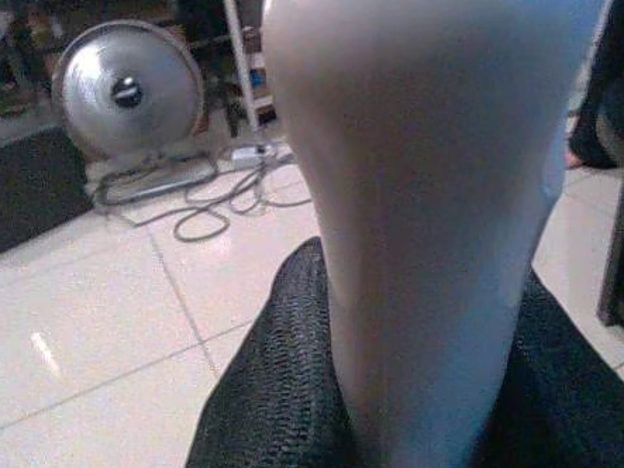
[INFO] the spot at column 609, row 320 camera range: 104.9 centimetres
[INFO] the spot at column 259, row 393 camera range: 5.9 centimetres
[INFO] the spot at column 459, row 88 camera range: 5.0 centimetres
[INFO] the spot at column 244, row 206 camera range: 160.8 centimetres
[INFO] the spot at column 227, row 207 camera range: 161.3 centimetres
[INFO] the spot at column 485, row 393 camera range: 6.0 centimetres
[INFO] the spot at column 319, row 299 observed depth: 6.6 centimetres
